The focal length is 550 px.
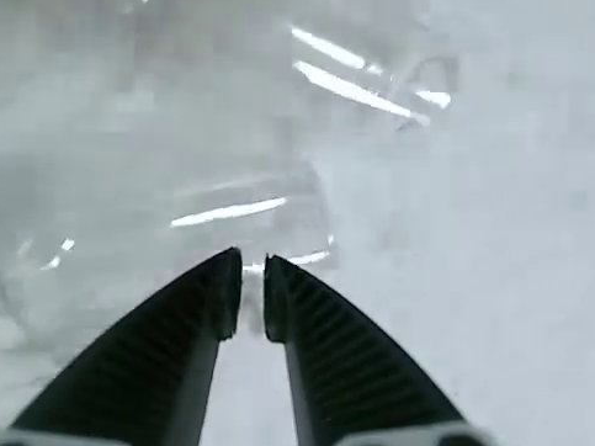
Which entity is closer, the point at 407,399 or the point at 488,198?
the point at 407,399

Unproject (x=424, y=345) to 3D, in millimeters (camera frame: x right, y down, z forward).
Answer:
(52, 50, 230)

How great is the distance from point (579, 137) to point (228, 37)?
14.7 centimetres

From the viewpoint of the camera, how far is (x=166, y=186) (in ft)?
0.627

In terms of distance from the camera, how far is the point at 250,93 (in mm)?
190

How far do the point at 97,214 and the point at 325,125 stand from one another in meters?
0.086

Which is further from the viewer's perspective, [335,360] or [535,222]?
[535,222]

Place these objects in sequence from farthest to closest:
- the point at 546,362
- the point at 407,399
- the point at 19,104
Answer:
the point at 546,362 > the point at 19,104 > the point at 407,399

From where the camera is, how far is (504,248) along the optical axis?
0.231 metres

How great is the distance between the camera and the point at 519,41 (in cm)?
21.4

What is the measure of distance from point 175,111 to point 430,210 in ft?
0.342

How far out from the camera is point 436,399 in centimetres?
9.1

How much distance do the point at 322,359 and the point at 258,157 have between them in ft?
0.349

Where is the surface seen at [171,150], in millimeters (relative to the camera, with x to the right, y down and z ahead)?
(-43, -25, 189)

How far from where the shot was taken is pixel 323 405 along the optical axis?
3.67 inches

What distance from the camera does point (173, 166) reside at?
0.624 ft

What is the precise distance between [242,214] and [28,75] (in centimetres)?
8.3

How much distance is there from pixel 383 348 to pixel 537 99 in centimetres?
15.8

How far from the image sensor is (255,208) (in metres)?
0.200

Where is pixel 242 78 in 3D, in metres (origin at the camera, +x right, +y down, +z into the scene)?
(-0.019, -0.050, 0.189)

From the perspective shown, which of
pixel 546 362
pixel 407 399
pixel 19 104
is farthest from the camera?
pixel 546 362

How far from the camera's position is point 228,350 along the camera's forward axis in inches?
8.31

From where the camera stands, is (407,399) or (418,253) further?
(418,253)
